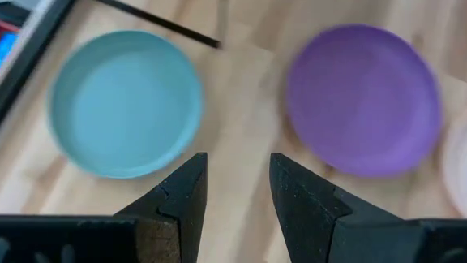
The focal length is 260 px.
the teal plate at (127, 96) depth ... 13 in
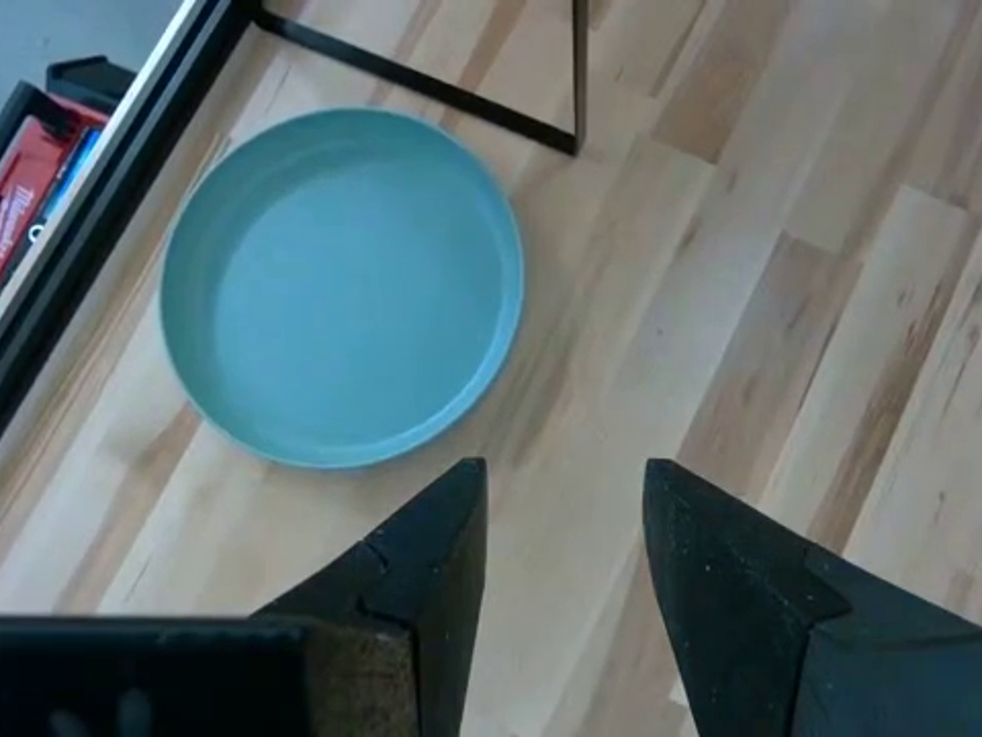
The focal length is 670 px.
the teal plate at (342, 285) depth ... 14 in
